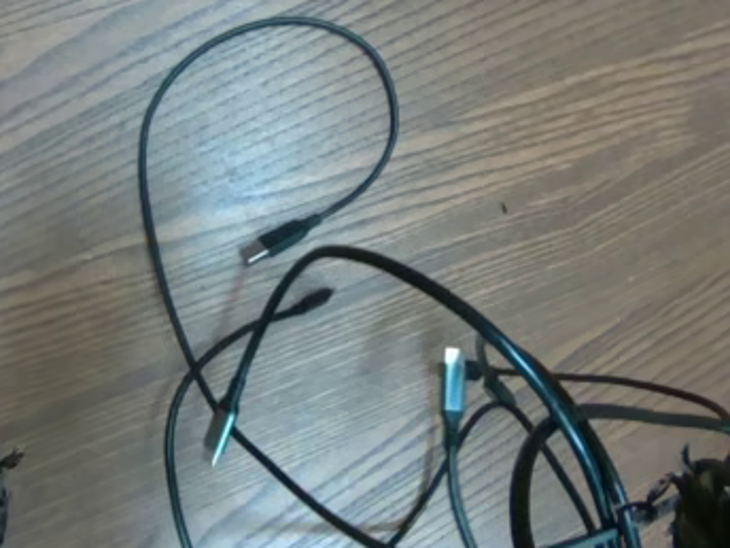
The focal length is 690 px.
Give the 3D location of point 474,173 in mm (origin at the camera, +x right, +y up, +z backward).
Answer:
(69, 64, -435)

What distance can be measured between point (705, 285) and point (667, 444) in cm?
11.5

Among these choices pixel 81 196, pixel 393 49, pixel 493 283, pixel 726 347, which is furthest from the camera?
pixel 726 347

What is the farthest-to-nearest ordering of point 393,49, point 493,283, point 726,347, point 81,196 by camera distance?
1. point 726,347
2. point 493,283
3. point 393,49
4. point 81,196

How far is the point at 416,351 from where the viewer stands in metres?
0.434

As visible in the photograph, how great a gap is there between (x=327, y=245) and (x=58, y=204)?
6.00 inches

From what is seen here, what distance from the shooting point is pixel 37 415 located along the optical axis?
377mm

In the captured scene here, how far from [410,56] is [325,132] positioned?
72 mm

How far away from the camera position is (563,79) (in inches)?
17.58

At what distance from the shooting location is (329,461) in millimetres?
424

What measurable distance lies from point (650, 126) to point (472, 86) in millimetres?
133

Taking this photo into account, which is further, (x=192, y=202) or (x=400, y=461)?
(x=400, y=461)

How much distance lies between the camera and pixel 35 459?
1.242 ft

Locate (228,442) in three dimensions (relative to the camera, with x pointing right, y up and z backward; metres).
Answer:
(-0.080, -0.098, -0.406)

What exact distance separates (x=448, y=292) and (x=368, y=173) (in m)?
0.086

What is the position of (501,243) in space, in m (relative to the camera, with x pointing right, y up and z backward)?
(0.087, 0.020, -0.444)

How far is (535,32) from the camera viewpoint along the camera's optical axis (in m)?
0.439

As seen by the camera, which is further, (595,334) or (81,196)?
(595,334)

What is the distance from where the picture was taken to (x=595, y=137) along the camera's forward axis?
0.456 metres

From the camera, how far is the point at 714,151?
48.2 cm

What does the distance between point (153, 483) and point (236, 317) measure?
105 millimetres

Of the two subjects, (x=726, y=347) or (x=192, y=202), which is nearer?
(x=192, y=202)

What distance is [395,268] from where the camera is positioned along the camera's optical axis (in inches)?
16.73
